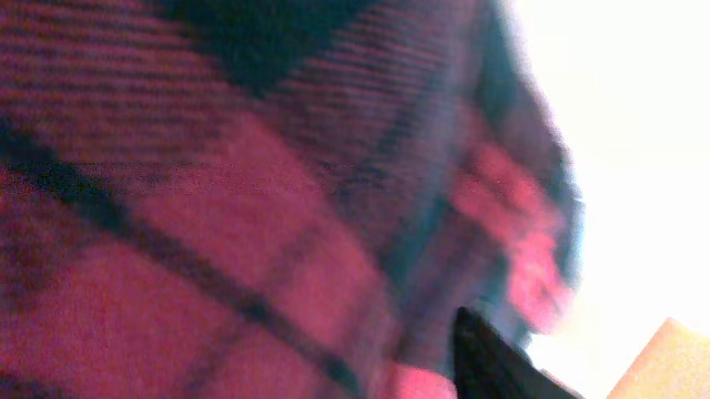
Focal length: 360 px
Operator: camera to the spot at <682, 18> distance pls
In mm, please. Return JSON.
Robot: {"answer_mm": 380}
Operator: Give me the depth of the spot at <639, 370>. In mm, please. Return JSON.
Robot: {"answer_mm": 720}
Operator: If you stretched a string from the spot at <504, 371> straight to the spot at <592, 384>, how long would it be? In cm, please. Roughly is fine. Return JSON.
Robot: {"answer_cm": 80}
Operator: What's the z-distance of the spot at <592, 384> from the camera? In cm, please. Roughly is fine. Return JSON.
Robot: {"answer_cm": 67}
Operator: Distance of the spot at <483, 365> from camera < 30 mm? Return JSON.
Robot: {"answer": false}
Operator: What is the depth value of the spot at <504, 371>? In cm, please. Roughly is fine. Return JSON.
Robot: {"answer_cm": 6}
